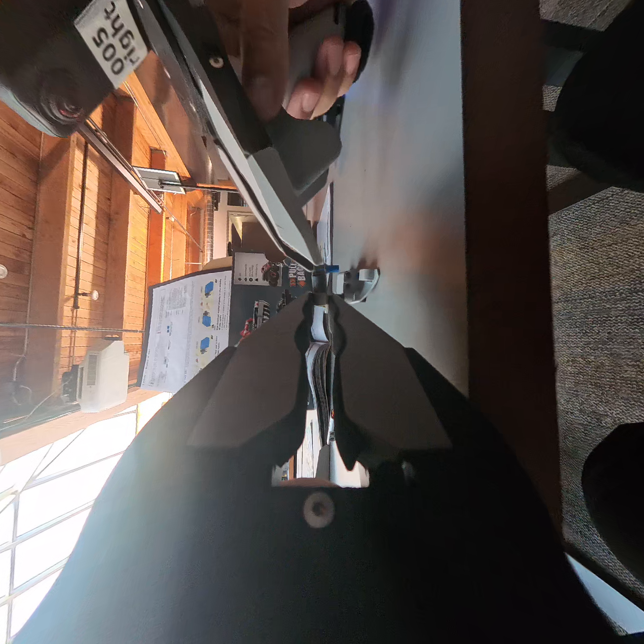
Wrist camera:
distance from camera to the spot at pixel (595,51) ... 21.7 centimetres
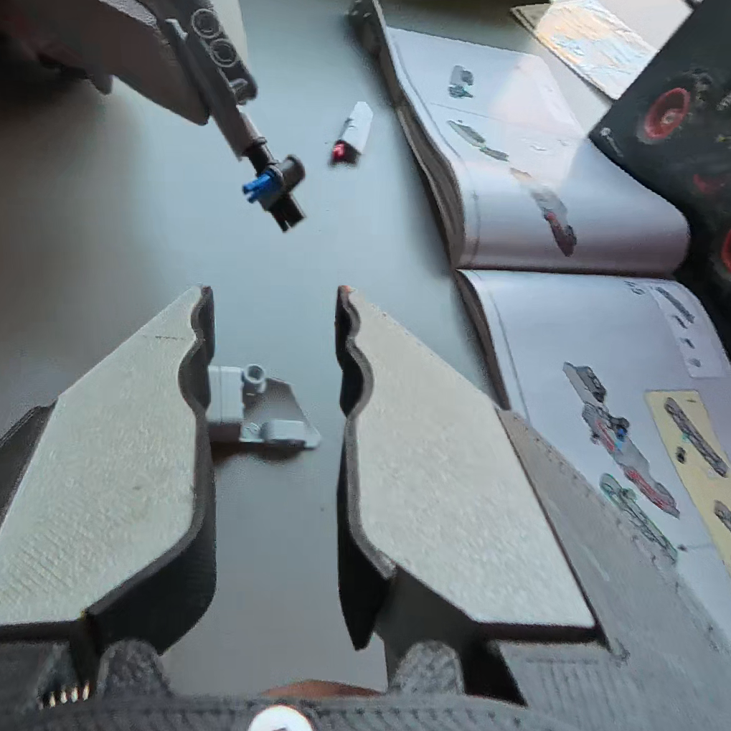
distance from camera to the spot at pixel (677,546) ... 24.0 centimetres
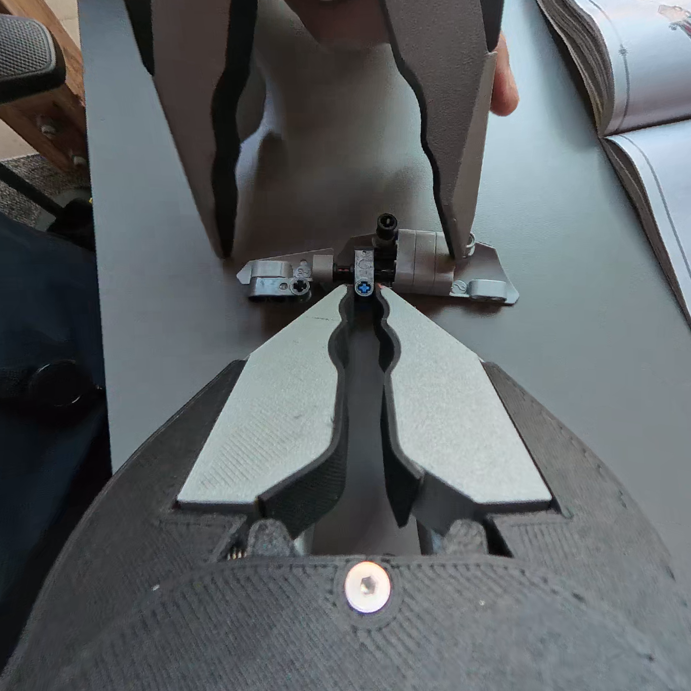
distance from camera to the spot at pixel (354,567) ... 5.3 centimetres
